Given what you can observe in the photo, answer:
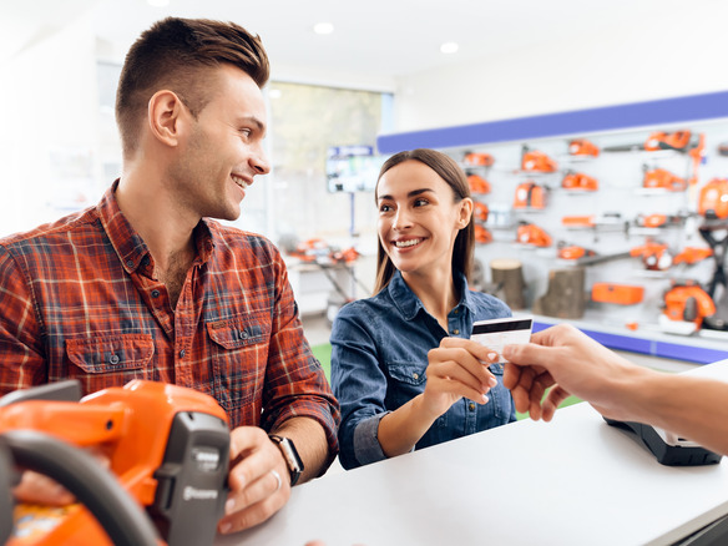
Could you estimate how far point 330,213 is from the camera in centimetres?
878

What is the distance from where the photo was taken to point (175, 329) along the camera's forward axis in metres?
1.35

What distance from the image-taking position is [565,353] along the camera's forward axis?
113cm

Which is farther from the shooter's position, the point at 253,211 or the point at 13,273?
the point at 253,211

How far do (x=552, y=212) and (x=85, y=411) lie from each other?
6678 mm

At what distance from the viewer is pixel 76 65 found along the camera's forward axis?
5.92 metres

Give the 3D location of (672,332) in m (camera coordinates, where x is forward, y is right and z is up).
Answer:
(5.47, 2.79, -0.54)

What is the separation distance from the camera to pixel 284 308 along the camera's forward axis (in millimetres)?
1635

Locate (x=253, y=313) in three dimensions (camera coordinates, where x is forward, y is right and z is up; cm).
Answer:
(152, -29, -11)

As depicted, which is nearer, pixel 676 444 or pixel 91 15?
pixel 676 444

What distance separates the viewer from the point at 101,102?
6.58m

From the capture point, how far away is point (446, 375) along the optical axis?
133 centimetres

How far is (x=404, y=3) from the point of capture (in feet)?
18.7

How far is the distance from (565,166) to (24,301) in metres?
6.24

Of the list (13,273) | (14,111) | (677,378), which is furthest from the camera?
(14,111)

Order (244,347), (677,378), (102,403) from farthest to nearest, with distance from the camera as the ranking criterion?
(244,347), (677,378), (102,403)

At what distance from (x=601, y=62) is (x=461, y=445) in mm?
6526

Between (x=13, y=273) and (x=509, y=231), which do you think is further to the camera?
(x=509, y=231)

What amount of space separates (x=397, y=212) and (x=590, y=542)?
3.91 feet

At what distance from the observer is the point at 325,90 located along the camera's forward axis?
8546 mm

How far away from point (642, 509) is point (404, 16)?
5886 millimetres

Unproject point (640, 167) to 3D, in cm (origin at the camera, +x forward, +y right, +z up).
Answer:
(602, 276, 105)

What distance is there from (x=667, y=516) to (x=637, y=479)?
0.14 m
